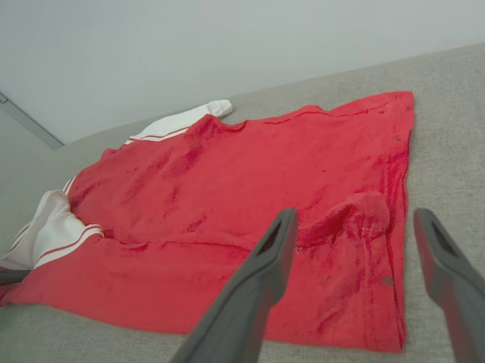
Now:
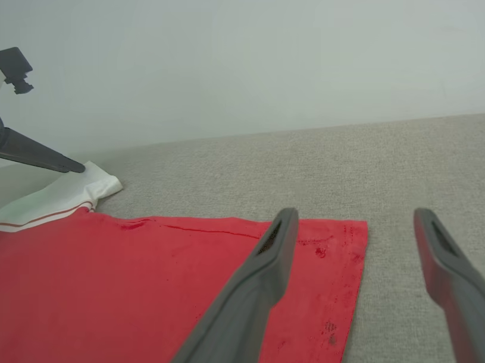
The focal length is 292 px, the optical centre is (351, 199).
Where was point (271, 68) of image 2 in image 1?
[309, 14]
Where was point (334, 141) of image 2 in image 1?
[379, 76]
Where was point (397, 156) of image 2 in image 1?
[444, 81]
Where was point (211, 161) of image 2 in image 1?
[267, 107]
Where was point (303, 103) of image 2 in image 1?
[342, 48]
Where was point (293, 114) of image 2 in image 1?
[333, 61]
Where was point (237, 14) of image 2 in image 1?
out of view
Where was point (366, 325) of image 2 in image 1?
hidden
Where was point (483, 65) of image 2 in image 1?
out of view
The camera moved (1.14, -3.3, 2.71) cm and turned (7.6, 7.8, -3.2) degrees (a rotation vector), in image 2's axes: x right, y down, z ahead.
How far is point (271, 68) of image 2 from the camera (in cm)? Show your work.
In image 1: (309, 14)
Lens distortion: small
Corrected for the turn = (309, 14) rotated by (-7.6, -7.8, 3.2) degrees = (281, 58)
Shift in x = 281 - 271 = 10 px
Pixels from centre = 281 - 351 = -70 px
Depth = (focal length * move right - pixels from centre * move ahead) / shift = (292 * 1.14 - (-70) * 2.71) / 10 = (332.88 - (-189.7)) / 10 = 522.58 / 10 = 52.3 cm
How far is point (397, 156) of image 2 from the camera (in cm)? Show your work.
In image 1: (444, 81)
Lens distortion: small
Corrected for the turn = (444, 81) rotated by (-7.6, -7.8, 3.2) degrees = (404, 131)
Shift in y = 131 - 156 = -25 px
Pixels from centre = 131 - 199 = -68 px
Depth = (focal length * move down - pixels from centre * move ahead) / shift = (292 * (-3.3) - (-68) * 2.71) / (-25) = (-963.6 - (-184.28)) / (-25) = -779.32 / (-25) = 31.2 cm
